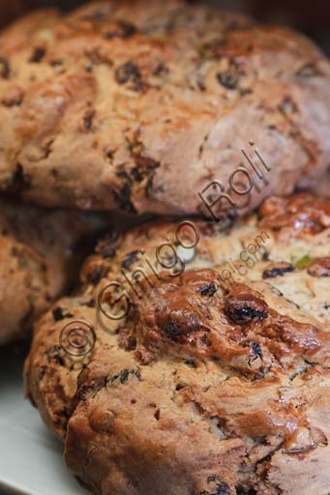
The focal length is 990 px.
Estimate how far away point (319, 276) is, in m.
0.33
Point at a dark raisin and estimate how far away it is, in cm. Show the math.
Pixel: (245, 308)
Opposite edges: (225, 306), (266, 310)
Span in the image = √((266 - 225)² + (310 - 306)²) = 41 px
Real span ≈ 1.3 cm
Depth = focal length × real span / span in the image = 990 × 1.3 / 41 = 31.4 cm
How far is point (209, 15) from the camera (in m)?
0.40
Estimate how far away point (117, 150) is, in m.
0.34
